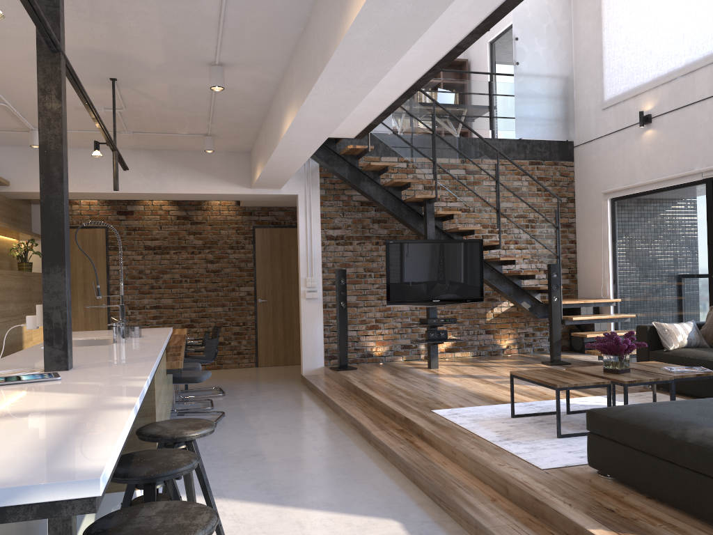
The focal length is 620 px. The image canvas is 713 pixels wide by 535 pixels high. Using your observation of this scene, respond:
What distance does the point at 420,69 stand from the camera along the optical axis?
15.5ft

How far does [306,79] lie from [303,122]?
2.05 feet

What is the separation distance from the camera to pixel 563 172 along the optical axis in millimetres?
8674

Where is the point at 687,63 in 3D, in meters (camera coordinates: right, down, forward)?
(3.58, -2.31, 6.68)

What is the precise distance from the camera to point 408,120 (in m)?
7.06

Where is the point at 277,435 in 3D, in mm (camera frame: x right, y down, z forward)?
(-656, 1317, 5125)

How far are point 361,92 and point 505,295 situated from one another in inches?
185

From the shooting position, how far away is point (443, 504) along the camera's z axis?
338 centimetres

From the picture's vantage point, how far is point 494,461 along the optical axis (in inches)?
141

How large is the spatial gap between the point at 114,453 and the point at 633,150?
7560 millimetres

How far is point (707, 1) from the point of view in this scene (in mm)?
6406

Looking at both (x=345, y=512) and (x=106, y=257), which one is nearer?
(x=345, y=512)

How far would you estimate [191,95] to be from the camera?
5.20 metres

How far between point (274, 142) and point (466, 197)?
275 centimetres

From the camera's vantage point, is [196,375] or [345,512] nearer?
[345,512]

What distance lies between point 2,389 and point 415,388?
425 centimetres

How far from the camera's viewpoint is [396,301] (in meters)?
7.02

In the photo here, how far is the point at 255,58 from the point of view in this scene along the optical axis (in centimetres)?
438

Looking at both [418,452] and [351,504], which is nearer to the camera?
[351,504]

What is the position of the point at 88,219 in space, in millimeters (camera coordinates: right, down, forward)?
(-3786, -817, 8709)

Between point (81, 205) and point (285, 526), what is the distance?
22.6 feet

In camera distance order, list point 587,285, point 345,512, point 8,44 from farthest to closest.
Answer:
point 587,285 → point 8,44 → point 345,512

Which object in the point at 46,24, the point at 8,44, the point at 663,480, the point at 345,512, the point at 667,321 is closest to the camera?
the point at 46,24
